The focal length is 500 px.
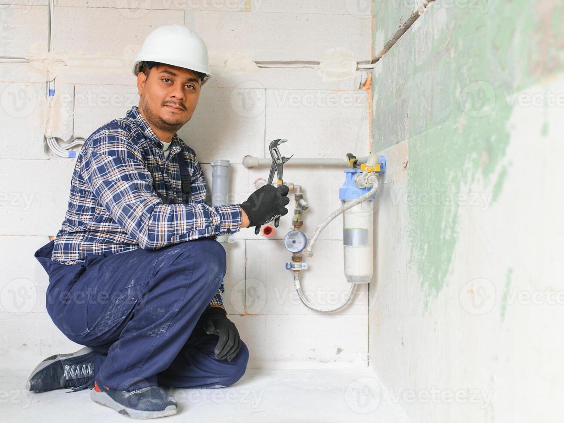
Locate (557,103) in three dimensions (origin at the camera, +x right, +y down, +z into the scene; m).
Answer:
(0.47, -0.19, 0.87)

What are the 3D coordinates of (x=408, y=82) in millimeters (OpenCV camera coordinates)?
(427, -437, 1714)

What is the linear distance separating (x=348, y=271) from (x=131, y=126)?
1.00 metres

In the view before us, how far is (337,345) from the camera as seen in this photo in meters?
2.23

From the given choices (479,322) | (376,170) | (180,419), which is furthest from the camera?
(376,170)

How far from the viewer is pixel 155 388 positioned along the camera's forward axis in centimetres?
166

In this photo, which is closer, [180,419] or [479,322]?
[479,322]

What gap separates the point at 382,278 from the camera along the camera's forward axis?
2.00m

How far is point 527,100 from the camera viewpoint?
3.16 feet

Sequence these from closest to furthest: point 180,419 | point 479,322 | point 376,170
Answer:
point 479,322 < point 180,419 < point 376,170

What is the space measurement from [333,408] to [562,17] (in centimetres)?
137

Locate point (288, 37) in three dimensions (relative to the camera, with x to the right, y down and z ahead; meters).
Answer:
(0.03, -0.76, 2.21)

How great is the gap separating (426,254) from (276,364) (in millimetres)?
1012

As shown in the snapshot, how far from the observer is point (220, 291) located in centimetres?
208

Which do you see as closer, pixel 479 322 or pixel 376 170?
pixel 479 322

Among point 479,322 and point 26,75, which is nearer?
point 479,322

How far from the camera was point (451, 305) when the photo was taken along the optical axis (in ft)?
4.28

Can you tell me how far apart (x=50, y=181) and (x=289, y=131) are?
105 cm

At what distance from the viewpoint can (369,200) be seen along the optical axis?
196cm

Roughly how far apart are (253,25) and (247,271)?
108 cm

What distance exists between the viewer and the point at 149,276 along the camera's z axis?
5.46 feet

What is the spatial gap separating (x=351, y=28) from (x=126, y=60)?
3.24 ft

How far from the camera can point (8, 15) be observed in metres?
2.13
